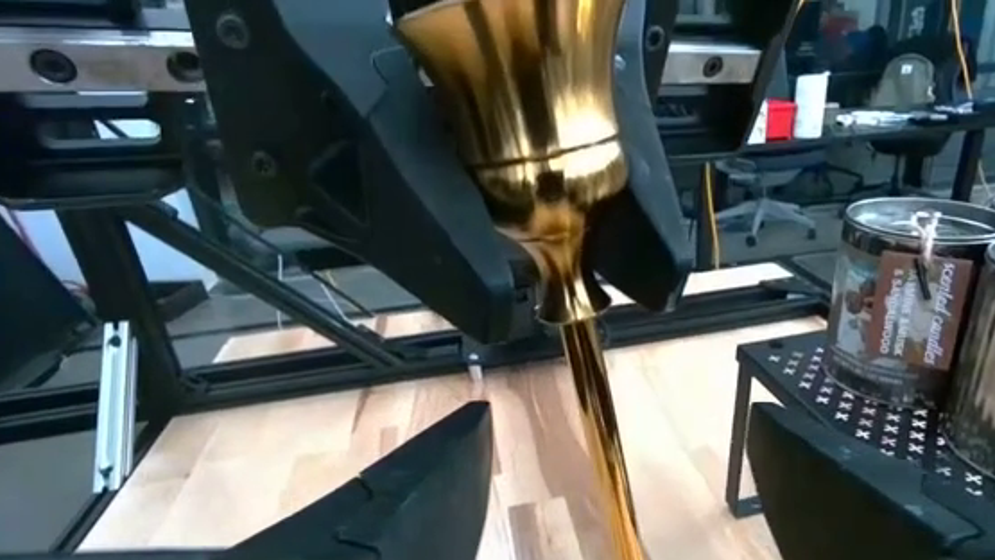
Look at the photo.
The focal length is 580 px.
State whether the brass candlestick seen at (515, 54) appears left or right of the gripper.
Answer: left
